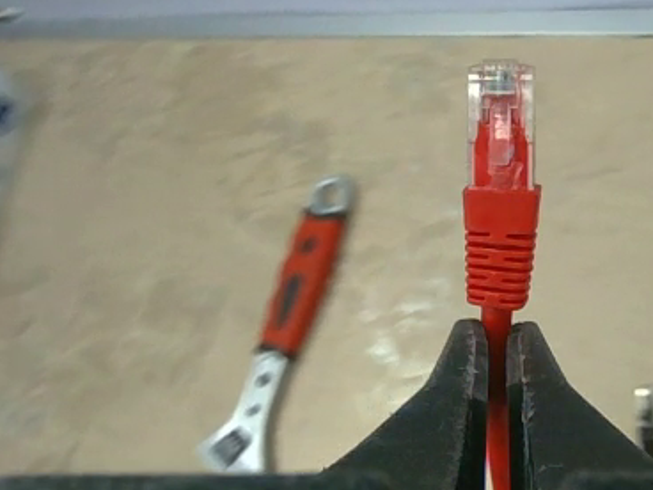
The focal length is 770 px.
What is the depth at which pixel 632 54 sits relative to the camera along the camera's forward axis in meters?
0.494

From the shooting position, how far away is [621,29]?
509mm

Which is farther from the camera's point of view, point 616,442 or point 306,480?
point 616,442

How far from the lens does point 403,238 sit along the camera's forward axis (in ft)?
1.762

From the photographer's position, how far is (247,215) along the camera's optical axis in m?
0.615

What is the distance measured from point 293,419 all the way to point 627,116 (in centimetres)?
30.0

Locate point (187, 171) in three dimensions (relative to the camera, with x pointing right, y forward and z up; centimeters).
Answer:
(-10.7, 66.4, 5.9)

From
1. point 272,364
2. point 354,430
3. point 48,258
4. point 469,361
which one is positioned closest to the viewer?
point 469,361

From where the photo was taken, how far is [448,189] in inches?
20.94

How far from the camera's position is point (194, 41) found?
2.354 feet

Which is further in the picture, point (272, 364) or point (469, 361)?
point (272, 364)

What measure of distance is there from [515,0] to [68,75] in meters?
0.435

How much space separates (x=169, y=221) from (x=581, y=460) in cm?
59.5

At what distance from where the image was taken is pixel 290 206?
597 mm

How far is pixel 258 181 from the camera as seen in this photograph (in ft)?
2.040

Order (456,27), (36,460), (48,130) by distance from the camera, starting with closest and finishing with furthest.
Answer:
(456,27), (36,460), (48,130)

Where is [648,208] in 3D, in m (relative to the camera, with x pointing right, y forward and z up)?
(0.199, 0.452, 0.023)

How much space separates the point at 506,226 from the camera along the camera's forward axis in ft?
0.433

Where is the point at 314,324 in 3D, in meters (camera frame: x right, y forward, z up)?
(-0.006, 0.549, -0.055)

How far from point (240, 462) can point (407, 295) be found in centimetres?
15.4

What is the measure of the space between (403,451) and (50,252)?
26.17 inches

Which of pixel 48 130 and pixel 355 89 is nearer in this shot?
pixel 355 89

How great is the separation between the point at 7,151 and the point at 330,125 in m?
0.324
